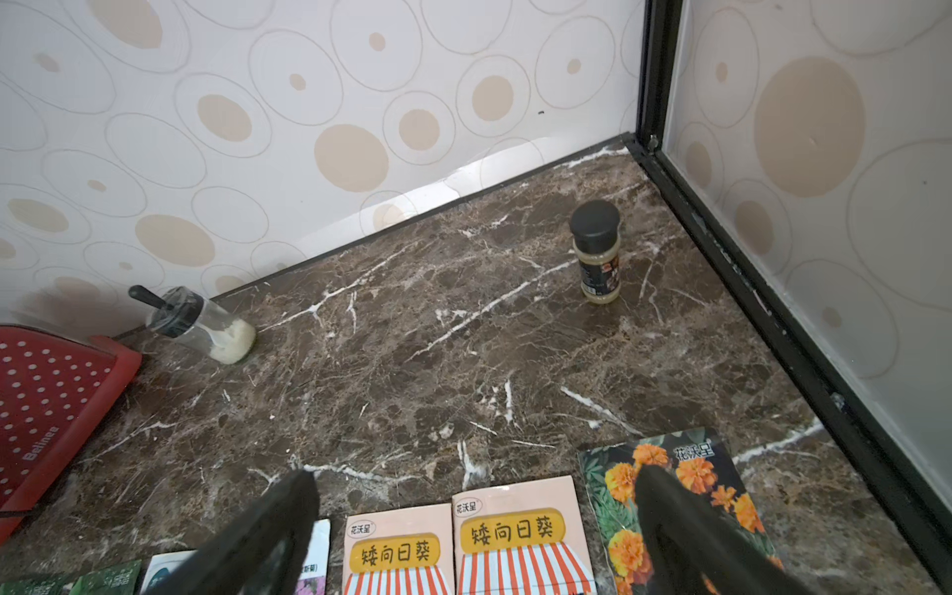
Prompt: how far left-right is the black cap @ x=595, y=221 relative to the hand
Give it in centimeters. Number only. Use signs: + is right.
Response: 10.1

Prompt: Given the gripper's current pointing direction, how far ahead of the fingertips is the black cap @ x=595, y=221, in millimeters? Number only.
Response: 217

